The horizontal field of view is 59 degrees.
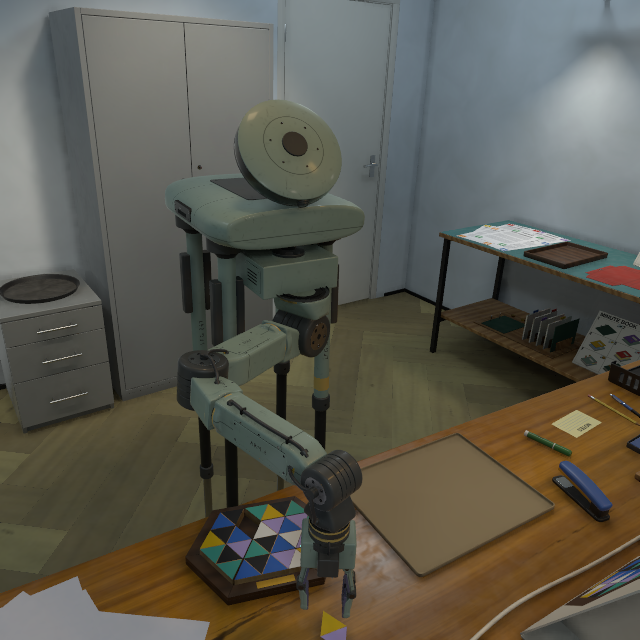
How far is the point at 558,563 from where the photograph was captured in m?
1.115

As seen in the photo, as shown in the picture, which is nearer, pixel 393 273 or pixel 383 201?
pixel 383 201

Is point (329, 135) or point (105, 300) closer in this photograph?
point (329, 135)

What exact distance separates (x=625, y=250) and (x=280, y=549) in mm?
2730

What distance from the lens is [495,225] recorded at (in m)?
3.454

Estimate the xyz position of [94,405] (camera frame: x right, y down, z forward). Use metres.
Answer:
(-1.111, 0.421, 2.800)

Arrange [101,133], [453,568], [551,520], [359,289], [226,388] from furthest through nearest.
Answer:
[359,289] → [101,133] → [551,520] → [453,568] → [226,388]

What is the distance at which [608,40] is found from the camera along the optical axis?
289.7cm

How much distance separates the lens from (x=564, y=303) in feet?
11.194

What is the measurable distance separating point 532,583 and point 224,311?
872mm

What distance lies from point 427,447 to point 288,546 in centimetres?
49.4

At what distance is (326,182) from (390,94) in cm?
284.5

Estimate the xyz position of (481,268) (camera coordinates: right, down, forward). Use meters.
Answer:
(1.101, -0.351, 3.876)

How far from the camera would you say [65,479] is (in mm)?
2389

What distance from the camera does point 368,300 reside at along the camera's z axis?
435.5cm

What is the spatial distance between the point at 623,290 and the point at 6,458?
9.183ft

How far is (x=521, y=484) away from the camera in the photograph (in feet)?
4.330

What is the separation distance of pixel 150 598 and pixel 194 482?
1423 millimetres

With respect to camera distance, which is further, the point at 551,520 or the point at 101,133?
the point at 101,133

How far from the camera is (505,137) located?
351.0cm

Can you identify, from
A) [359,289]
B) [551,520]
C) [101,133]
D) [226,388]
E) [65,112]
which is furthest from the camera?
[359,289]

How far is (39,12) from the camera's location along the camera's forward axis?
2534 millimetres

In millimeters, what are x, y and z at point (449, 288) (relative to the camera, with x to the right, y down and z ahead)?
(947, -230, 4158)
